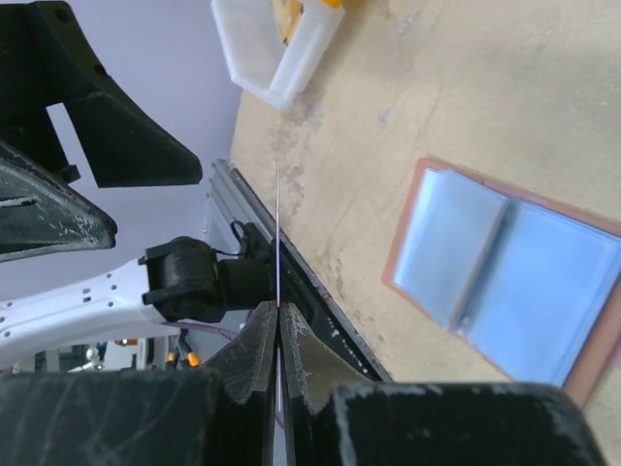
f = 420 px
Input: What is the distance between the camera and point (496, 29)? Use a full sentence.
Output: Point (496, 29) sits 26.7 cm from the camera.
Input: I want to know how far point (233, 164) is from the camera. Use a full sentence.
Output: Relative to the camera, point (233, 164) sits at a depth of 69.1 cm.
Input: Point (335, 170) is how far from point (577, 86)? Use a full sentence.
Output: The vector from point (577, 86) to point (335, 170) has a length of 22.7 cm.
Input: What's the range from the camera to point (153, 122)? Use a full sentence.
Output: The z-distance from the camera to point (153, 122) is 21.5 cm.
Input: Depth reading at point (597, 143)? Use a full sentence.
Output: The camera's distance to point (597, 143) comes out to 21.8 cm.
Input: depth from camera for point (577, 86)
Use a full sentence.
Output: From where the picture was taken, point (577, 86) is about 22.6 cm away.
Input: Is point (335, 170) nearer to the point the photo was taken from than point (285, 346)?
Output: No.
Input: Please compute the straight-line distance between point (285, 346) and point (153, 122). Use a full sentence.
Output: The straight-line distance between point (285, 346) and point (153, 122) is 16.3 cm.
